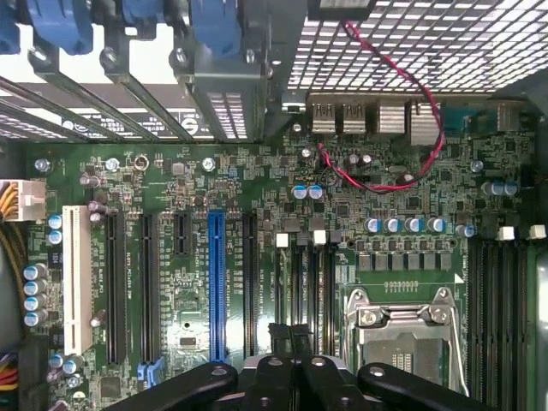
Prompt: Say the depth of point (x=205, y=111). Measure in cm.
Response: 14.0 centimeters

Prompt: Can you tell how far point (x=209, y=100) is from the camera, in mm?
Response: 123 millimeters

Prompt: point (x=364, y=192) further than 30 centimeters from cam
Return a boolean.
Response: false

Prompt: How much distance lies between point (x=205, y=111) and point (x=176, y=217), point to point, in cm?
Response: 8.2 centimeters

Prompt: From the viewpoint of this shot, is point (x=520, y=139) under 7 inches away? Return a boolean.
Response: false

